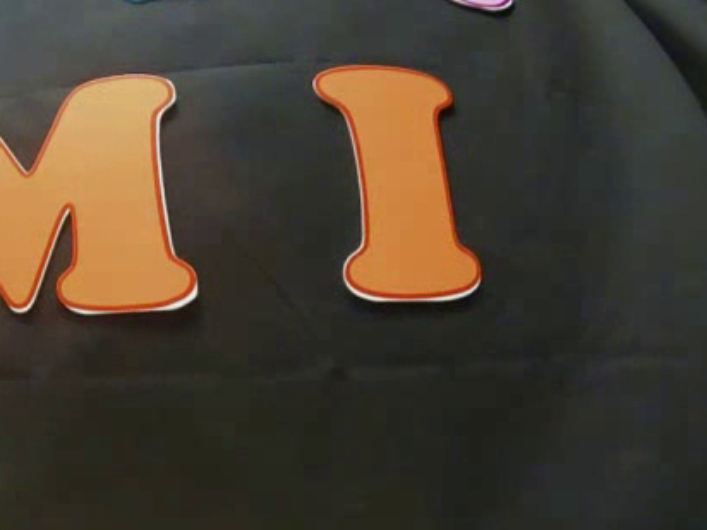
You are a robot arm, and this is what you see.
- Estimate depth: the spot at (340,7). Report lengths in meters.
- 0.643 meters
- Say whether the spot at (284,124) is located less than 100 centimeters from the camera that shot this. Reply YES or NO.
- YES
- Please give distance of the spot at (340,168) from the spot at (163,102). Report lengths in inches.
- 8.1 inches
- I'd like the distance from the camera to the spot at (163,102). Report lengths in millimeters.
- 569 millimeters
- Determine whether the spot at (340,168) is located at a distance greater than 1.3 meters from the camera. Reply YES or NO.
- NO
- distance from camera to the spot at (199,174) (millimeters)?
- 559 millimeters
